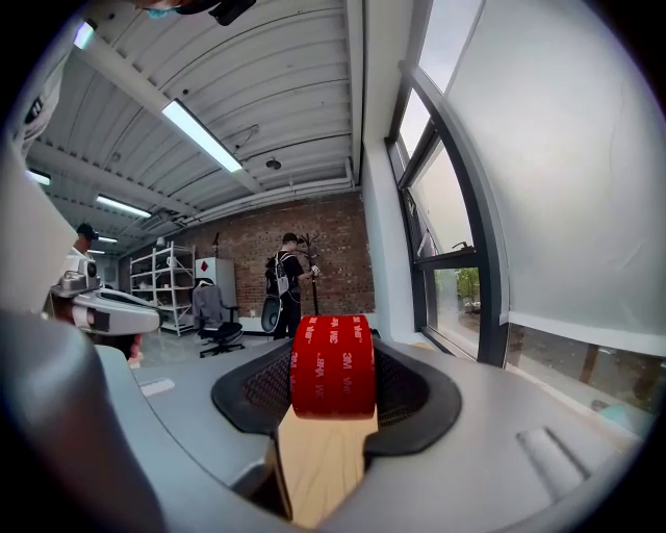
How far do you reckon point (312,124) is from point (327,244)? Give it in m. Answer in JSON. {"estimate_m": 1.837}
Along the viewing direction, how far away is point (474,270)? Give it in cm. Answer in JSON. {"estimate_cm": 81.1}
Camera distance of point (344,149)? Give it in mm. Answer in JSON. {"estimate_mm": 2098}
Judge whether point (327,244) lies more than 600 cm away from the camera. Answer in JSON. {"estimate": false}
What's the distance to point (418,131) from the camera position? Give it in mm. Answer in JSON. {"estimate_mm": 1040}
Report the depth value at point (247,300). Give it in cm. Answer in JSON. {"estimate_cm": 284.6}
